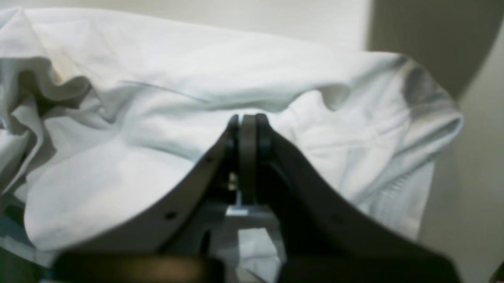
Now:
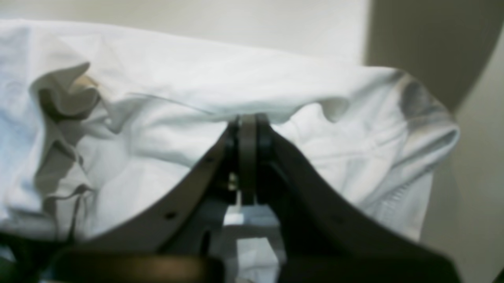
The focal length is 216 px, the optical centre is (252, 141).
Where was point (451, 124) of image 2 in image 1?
[454, 111]
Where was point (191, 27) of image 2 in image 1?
[187, 12]
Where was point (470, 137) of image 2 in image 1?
[473, 125]
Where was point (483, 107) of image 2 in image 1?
[487, 95]
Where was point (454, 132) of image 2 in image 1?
[458, 120]
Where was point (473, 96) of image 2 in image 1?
[477, 83]
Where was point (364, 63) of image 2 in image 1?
[367, 48]
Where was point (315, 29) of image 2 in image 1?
[316, 13]
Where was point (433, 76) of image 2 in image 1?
[437, 63]
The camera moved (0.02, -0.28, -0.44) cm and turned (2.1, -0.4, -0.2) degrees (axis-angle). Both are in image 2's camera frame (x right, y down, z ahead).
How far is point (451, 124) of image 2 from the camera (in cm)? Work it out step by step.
Match in image 1: (454, 111)
Lens distortion: small
Corrected for the turn = (454, 111) rotated by (-2.1, 0.4, 0.2) degrees = (456, 120)
Parallax in x = 456 − 451 = 5 px, too small to triangulate
Estimated depth ≈ 12.7 cm
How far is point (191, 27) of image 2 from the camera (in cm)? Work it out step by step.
Match in image 1: (187, 12)
Lens distortion: small
Corrected for the turn = (187, 12) rotated by (-2.1, 0.4, 0.2) degrees = (190, 23)
Parallax in y = 23 − 27 = -4 px, too small to triangulate
Estimated depth ≈ 20.4 cm
